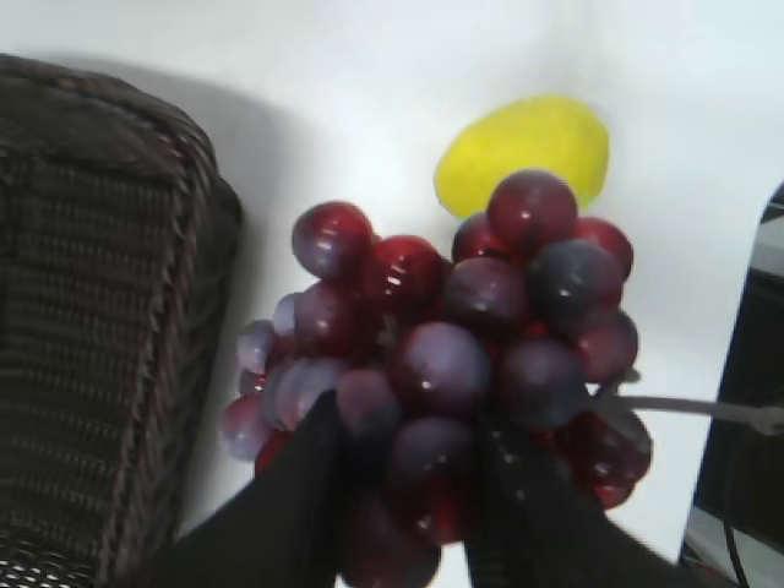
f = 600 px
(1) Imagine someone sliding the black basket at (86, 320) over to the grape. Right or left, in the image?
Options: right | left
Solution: right
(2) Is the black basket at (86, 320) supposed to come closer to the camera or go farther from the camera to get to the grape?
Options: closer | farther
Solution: closer
